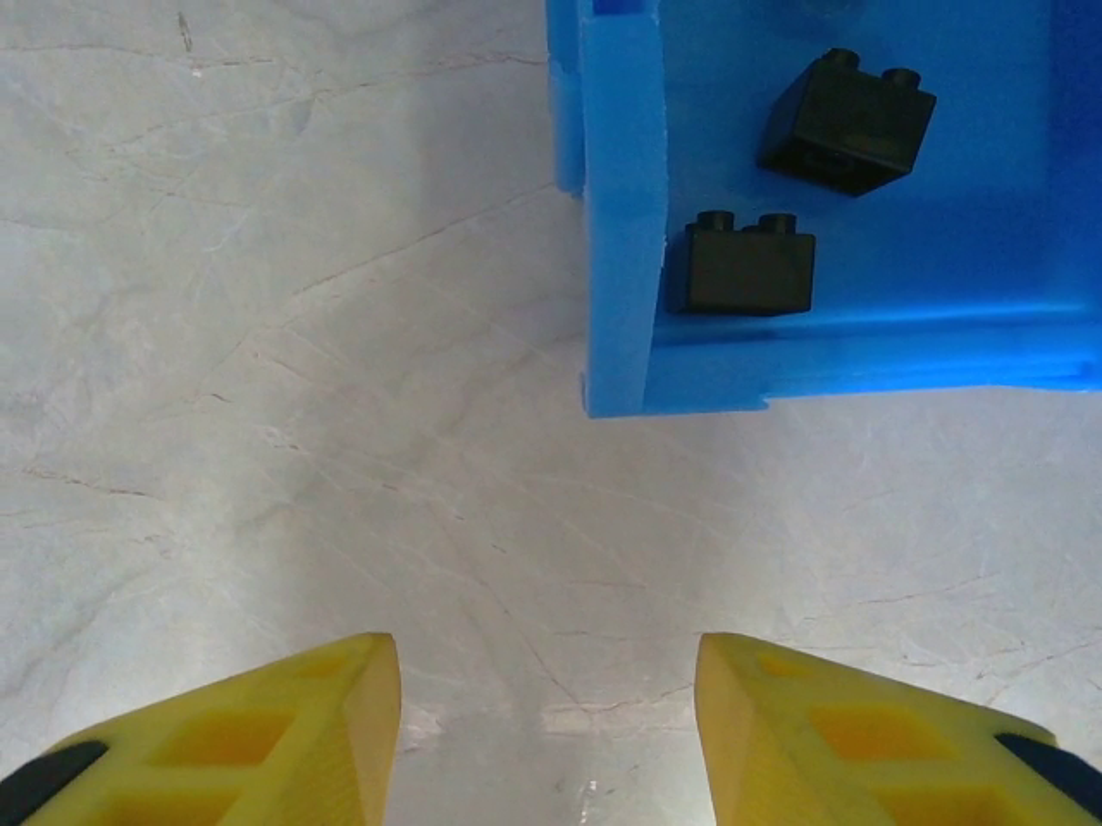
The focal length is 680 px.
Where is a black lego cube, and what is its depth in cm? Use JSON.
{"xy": [848, 128], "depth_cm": 16.5}
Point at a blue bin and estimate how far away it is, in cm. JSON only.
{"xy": [958, 276], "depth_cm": 19.8}
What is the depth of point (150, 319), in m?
0.207
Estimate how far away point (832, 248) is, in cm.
19.8
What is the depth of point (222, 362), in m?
0.208
